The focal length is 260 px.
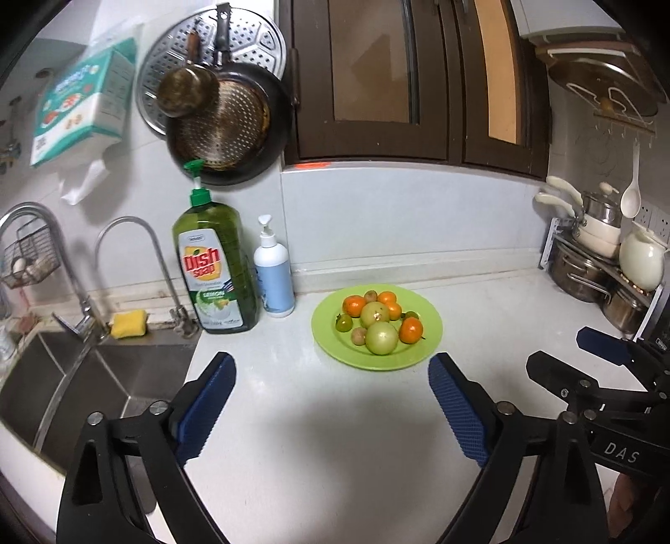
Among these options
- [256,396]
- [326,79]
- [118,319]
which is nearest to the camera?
[256,396]

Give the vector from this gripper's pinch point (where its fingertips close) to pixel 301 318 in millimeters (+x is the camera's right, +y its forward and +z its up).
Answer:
(-55, 335, -28)

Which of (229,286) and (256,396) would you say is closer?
(256,396)

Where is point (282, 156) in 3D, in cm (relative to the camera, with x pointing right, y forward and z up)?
(-9.0, 42.1, 23.2)

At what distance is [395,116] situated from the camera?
0.458m

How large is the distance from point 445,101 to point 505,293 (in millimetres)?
459

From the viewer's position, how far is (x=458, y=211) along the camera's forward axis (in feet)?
1.636

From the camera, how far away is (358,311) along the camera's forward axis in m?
0.435

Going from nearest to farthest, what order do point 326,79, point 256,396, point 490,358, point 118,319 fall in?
point 256,396 < point 490,358 < point 326,79 < point 118,319

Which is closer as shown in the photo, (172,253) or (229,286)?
(229,286)

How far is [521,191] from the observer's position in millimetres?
484

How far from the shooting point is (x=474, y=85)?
0.398m

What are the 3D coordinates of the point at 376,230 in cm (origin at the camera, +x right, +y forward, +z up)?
(8.9, 50.2, 10.7)

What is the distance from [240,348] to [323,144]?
16.28 inches

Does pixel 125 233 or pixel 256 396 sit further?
pixel 125 233

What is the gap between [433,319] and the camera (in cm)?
41.5

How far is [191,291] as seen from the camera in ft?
1.223

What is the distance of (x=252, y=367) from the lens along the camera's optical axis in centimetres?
36.4

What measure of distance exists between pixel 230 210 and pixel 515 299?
0.602 meters

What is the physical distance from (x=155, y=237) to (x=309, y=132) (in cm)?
34.8

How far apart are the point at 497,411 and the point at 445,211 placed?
1.666 ft

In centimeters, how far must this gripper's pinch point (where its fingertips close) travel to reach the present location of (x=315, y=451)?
19.7

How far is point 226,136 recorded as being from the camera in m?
0.332

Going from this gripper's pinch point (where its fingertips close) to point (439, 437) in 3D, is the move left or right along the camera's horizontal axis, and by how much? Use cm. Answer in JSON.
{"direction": "right", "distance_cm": 13.0}

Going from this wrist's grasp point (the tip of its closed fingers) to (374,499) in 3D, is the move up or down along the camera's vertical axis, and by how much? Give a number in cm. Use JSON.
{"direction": "down", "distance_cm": 18.7}

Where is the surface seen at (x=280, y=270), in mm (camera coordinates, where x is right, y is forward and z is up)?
(-84, 415, 22)

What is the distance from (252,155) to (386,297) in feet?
1.097
